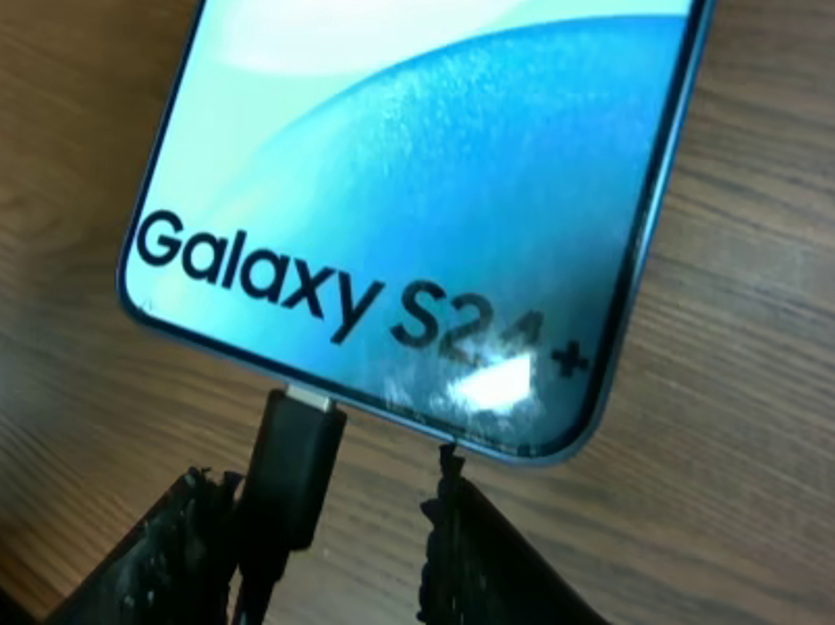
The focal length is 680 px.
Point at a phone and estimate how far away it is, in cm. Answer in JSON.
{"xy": [410, 167], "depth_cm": 9.2}
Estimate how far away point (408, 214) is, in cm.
9.1
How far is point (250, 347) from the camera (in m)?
0.097
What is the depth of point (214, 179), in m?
0.103
